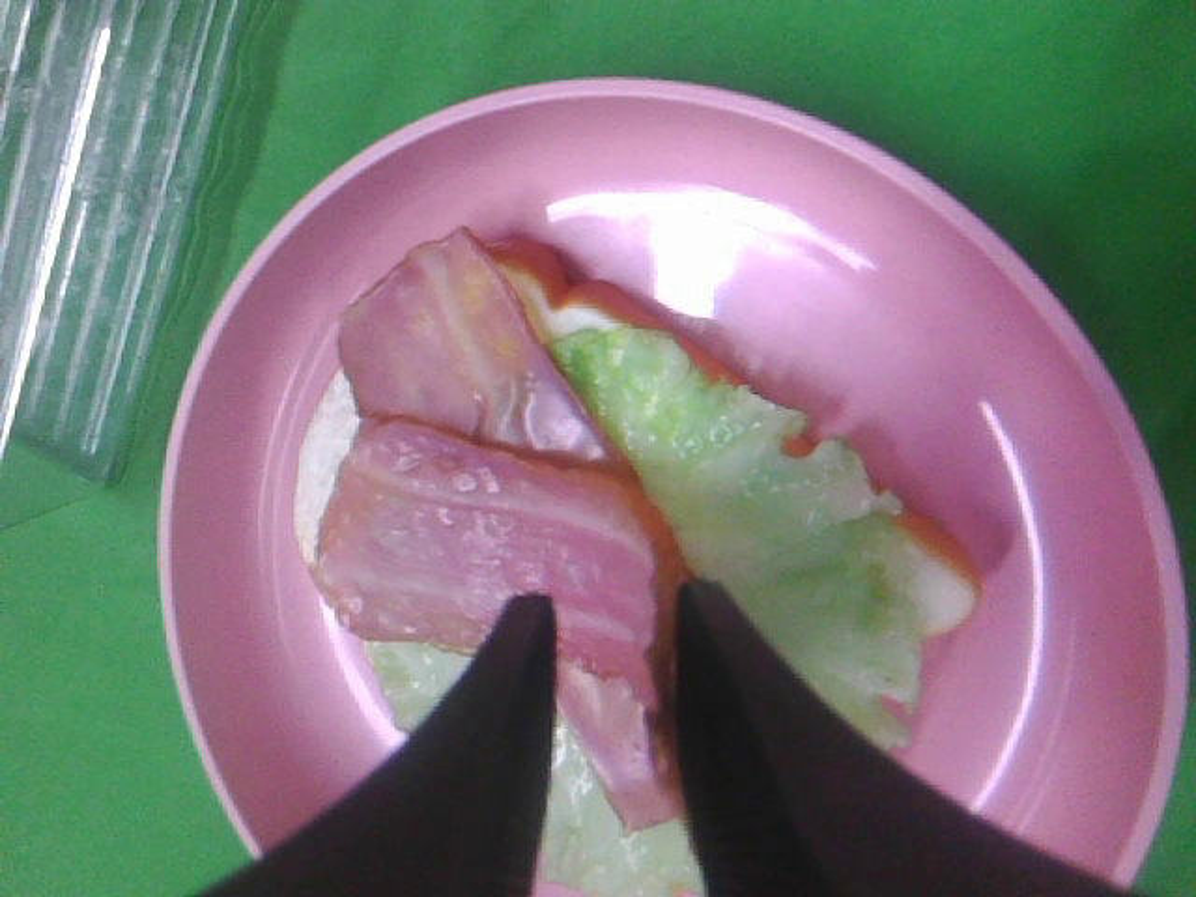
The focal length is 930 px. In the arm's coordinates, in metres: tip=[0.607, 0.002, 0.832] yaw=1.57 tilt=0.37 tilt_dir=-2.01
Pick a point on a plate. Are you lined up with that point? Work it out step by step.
Plate: at (873, 307)
Going straight down, the gripper lands at: (704, 510)
Gap right in the image ≈ 0.027 m
Gap up in the image ≈ 0.038 m
Image right, in the arm's axes = (cos(yaw), sin(yaw)) = (cos(1.57), sin(1.57)) = (0.001, 1.000)
Image up, in the arm's axes = (-sin(yaw), cos(yaw)) = (-1.000, 0.001)
Move = gap right * image right + gap up * image up = 0.027 * (0.001, 1.000) + 0.038 * (-1.000, 0.001) = (-0.038, 0.027) m
Target = tip + move = (0.607, 0.002) + (-0.038, 0.027) = (0.569, 0.029) m
Distance to move = sqrt((-0.038)^2 + 0.027^2) = 0.047 m
Lined up (within 0.02 m)? 0.047 >= 0.02, so no
